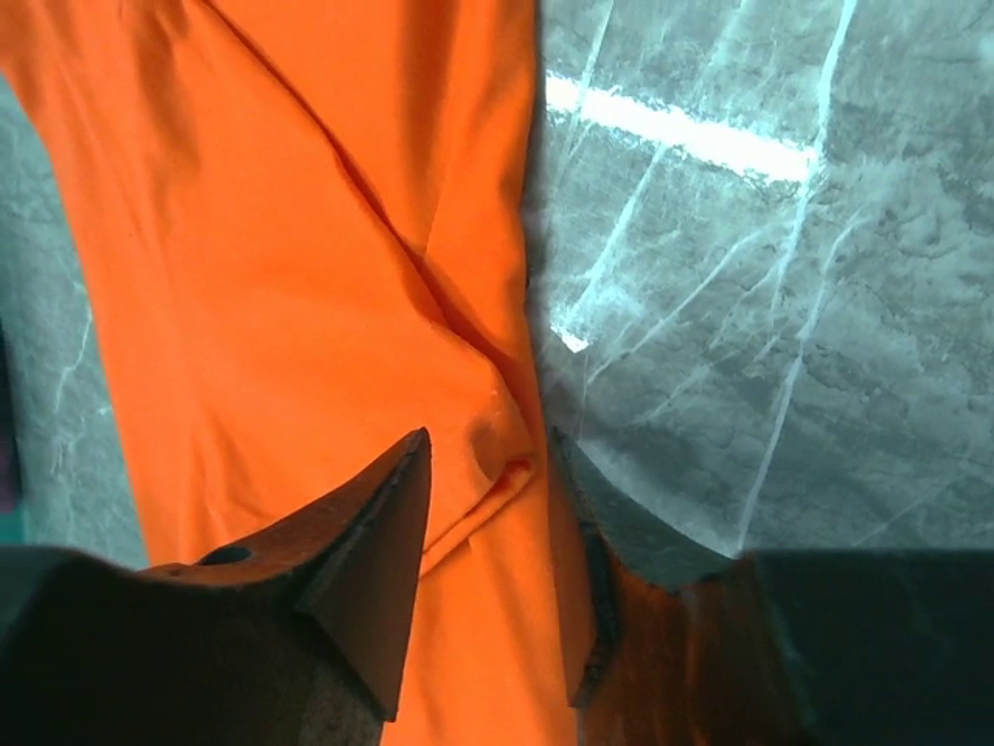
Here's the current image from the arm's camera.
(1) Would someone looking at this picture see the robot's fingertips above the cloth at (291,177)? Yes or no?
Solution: No
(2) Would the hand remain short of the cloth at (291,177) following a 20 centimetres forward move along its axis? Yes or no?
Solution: No
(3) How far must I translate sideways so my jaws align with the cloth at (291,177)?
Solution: Left: 6.2 centimetres
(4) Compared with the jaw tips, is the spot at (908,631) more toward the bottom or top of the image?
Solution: Bottom
